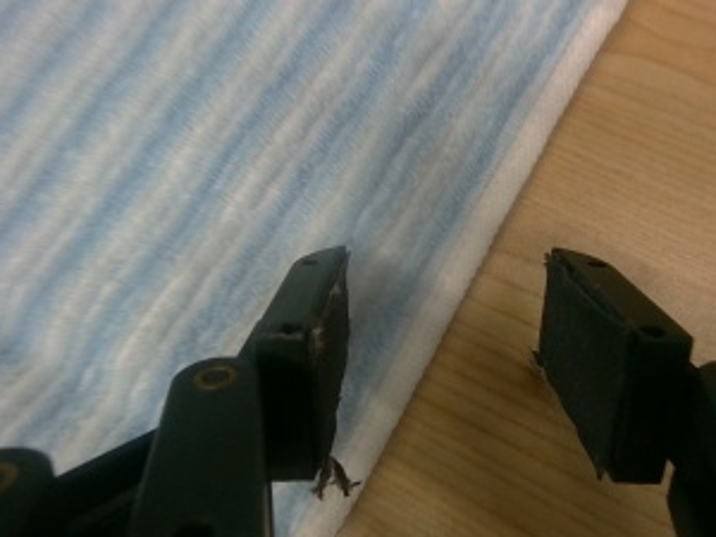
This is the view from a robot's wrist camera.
What's the depth to the hem at pixel [476, 268] in mm?
Estimated at 119mm.

which is deeper the point at [569, 328] or the point at [375, 366]
Looks like the point at [375, 366].

Length of the straight line joining the point at [342, 492] and the point at [375, 366] in mm?
approx 28mm

If I'm looking through this camera, how far away is the point at [101, 96] in mm?
Roughly 138mm from the viewpoint.

What's the depth of the point at [75, 32] in this frame in mm?
About 143mm.

How far are the hem at pixel [476, 268] and the point at [101, 96] from each other in mm?
approx 105mm

Need depth of the point at [342, 492] from the camera. Give it in mm.
It's about 112mm away.

